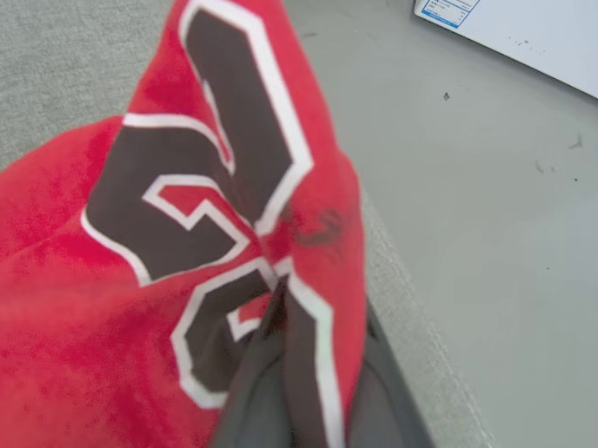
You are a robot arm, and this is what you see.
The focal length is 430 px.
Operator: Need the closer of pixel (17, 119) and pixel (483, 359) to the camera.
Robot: pixel (17, 119)
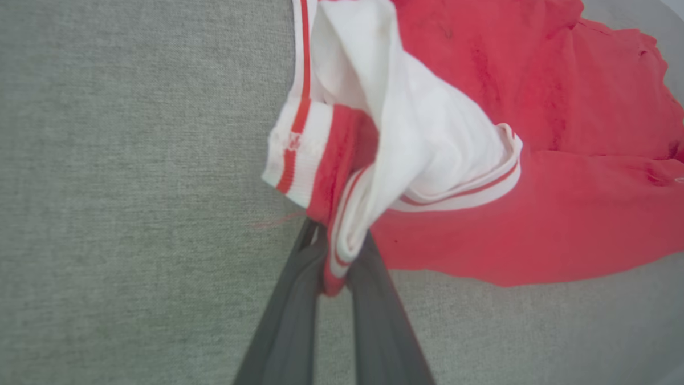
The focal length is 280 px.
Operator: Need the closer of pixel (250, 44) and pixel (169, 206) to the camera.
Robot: pixel (169, 206)
